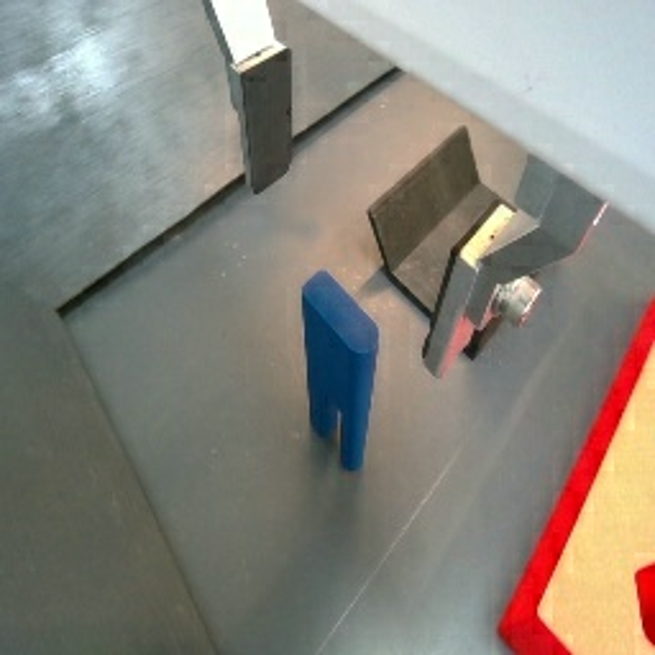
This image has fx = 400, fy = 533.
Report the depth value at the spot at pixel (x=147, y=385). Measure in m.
Roughly 0.275m from the viewpoint.
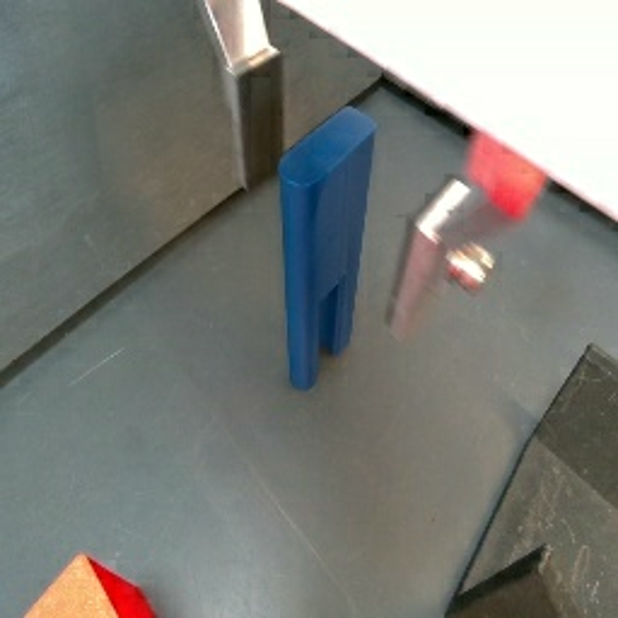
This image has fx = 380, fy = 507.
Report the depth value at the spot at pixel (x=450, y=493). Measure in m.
Roughly 0.174m from the viewpoint.
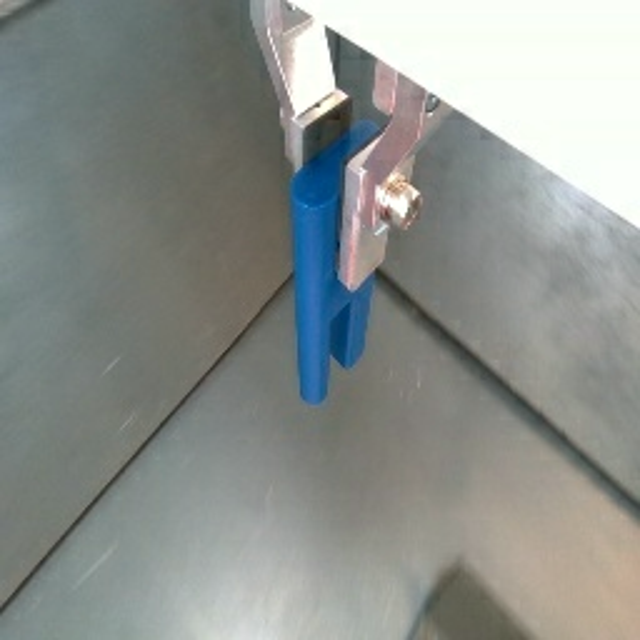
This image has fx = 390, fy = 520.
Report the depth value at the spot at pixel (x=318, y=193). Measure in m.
Roughly 0.132m from the viewpoint.
